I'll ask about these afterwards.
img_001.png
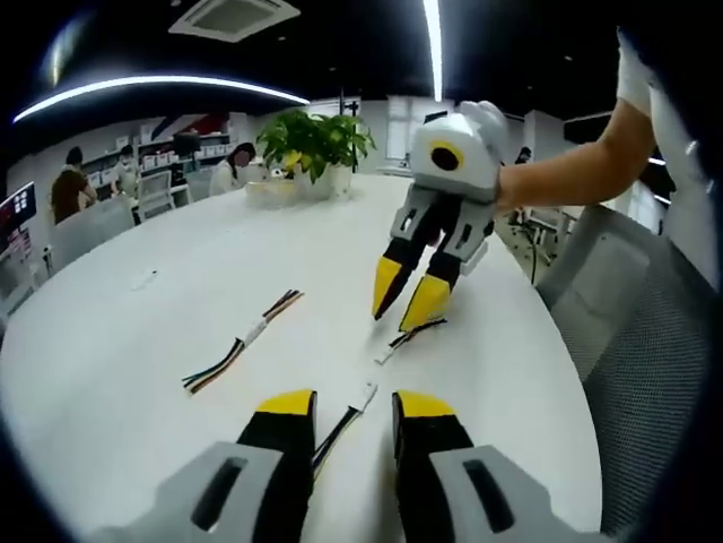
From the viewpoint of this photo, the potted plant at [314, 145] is 61.1cm away.
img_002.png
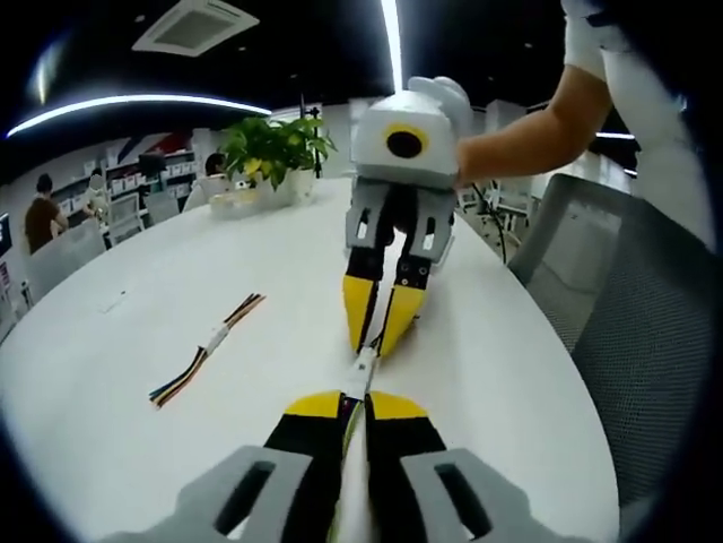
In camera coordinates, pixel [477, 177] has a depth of 22.9cm.
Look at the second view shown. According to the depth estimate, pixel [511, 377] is 14.2cm from the camera.
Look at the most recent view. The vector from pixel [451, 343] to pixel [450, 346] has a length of 0.5cm.
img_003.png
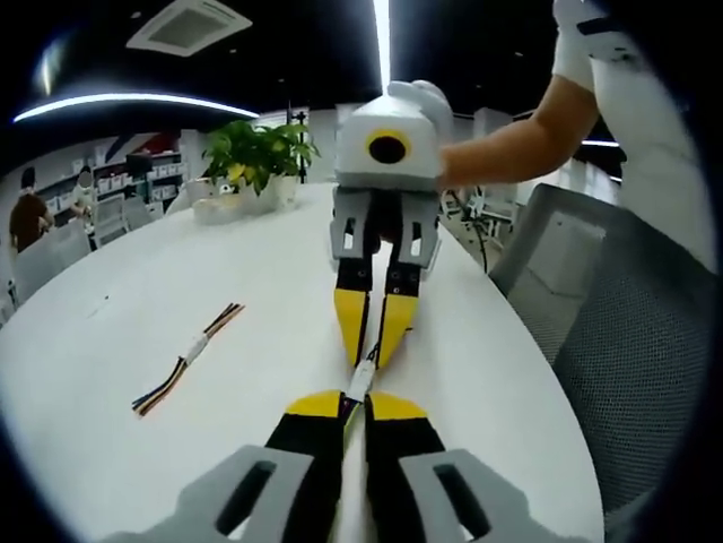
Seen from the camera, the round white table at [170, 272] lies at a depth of 31.0cm.
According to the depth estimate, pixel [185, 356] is 15.5cm from the camera.
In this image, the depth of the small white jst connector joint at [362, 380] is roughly 13.0cm.
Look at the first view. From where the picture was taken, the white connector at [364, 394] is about 15.4cm away.
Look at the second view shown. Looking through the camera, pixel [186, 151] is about 413.1cm away.
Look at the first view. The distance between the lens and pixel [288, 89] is 399.8cm.
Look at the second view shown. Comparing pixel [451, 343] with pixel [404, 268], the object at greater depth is pixel [451, 343].
